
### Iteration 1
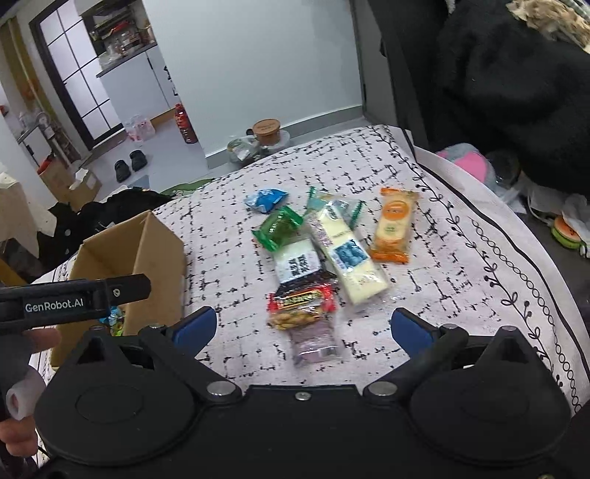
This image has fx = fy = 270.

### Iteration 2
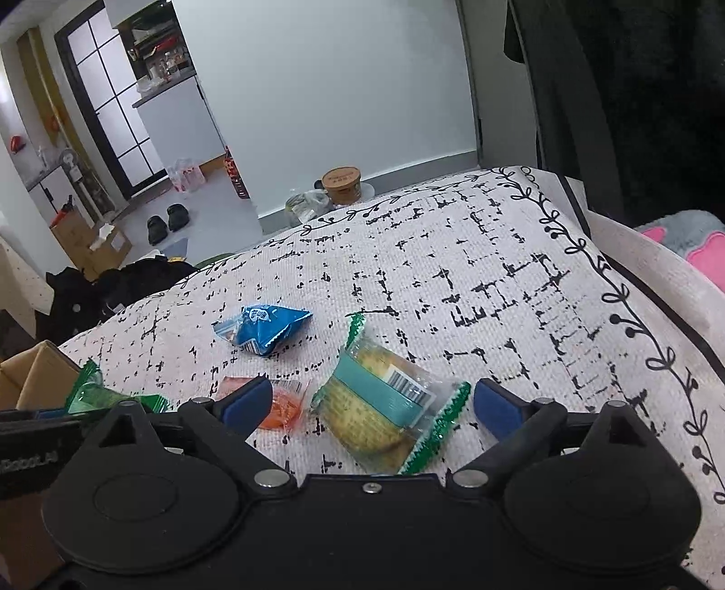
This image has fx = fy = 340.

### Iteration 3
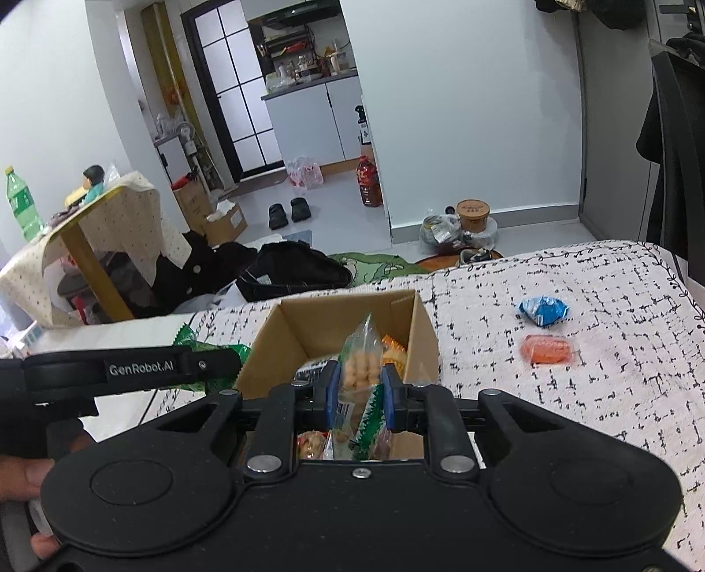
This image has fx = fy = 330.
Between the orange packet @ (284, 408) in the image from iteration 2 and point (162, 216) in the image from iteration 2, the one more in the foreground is the orange packet @ (284, 408) in the image from iteration 2.
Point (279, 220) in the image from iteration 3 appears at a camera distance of 1.90 m.
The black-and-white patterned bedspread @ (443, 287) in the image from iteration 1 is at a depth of 0.26 m.
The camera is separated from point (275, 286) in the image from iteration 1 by 0.32 m.
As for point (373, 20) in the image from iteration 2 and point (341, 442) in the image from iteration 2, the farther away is point (373, 20) in the image from iteration 2.
